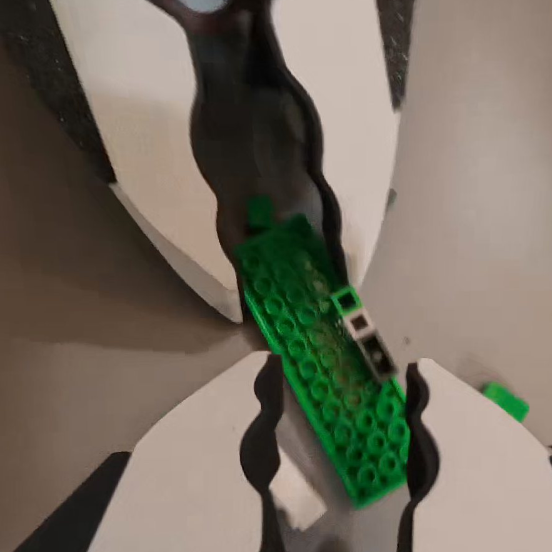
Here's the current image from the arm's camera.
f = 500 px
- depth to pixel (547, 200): 0.189 metres
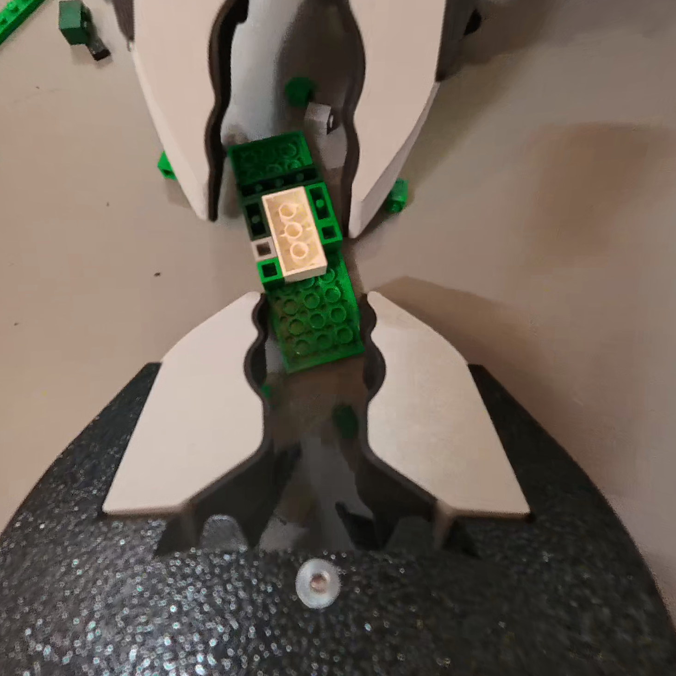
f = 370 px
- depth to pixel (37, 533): 0.056 metres
